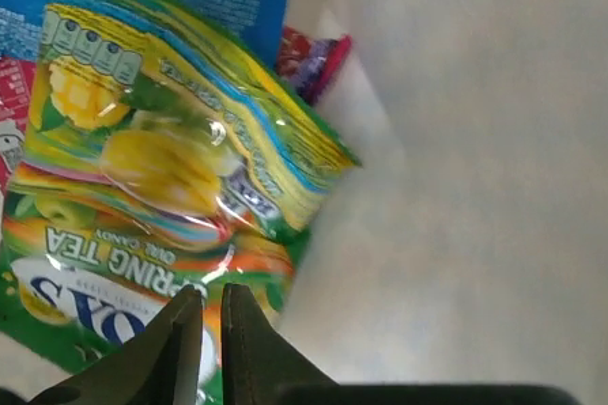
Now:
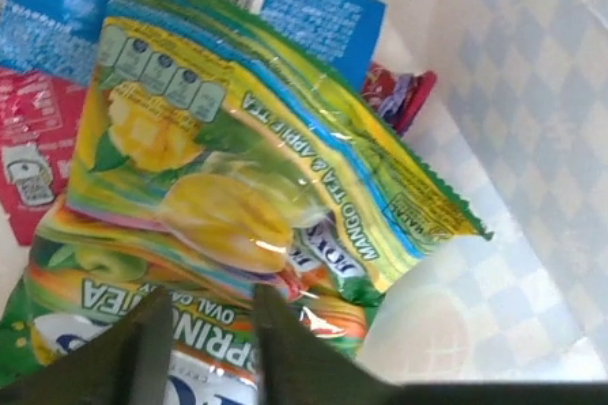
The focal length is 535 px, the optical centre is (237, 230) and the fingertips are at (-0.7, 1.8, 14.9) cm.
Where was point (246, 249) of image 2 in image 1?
[180, 197]
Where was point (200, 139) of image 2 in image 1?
[125, 99]
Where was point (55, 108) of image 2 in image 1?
[25, 87]
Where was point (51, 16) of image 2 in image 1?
[7, 8]
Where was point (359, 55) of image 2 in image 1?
[271, 23]
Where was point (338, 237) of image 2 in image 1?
[249, 179]
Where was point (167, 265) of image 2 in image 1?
[114, 213]
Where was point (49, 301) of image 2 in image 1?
[20, 246]
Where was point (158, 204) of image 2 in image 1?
[98, 158]
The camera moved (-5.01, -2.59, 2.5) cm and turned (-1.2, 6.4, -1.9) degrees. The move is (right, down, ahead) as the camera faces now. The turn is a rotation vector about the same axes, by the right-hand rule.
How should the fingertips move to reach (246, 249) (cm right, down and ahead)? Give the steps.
In image 1: (180, 197)
Lens distortion: small
Corrected for the turn = (180, 197) rotated by (1.2, -6.4, 1.9) degrees = (120, 182)
Shift in x = 120 - 246 = -126 px
Pixels from centre = 120 - 237 = -117 px
Depth = (focal length × move right - pixels from centre × move ahead) / shift = (535 × (-5.01) - (-117) × 2.5) / (-126) = (-2680.35 - (-292.5)) / (-126) = -2387.85 / (-126) = 19.0 cm
Right of the camera = (x - centre x) × depth / focal length = (246 - 237) × 19.0 / 535 = 0.3 cm
Down from the camera = (y - centre y) × depth / focal length = (249 - 230) × 19.0 / 535 = 0.7 cm
From the fingertips = (right, down, depth) - fingertips = (0.3, 0.7, 19.0) - (-0.7, 1.8, 14.9) = (1.0, -1.1, 4.1) cm
Between the fingers? no
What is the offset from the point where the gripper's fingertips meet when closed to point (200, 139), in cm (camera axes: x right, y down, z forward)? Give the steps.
In image 1: (125, 99)
Lens distortion: small
Corrected for the turn = (125, 99) rotated by (1.2, -6.4, 1.9) degrees = (65, 78)
Shift in x = 65 - 200 = -135 px
Pixels from centre = 65 - 237 = -172 px
Depth = (focal length × move right - pixels from centre × move ahead) / shift = (535 × (-5.01) - (-172) × 2.5) / (-135) = (-2680.35 - (-430)) / (-135) = -2250.35 / (-135) = 16.7 cm
Right of the camera = (x - centre x) × depth / focal length = (200 - 237) × 16.7 / 535 = -1.2 cm
Down from the camera = (y - centre y) × depth / focal length = (139 - 230) × 16.7 / 535 = -2.8 cm
From the fingertips = (right, down, depth) - fingertips = (-1.2, -2.8, 16.7) - (-0.7, 1.8, 14.9) = (-0.5, -4.6, 1.8) cm
Between the fingers? no
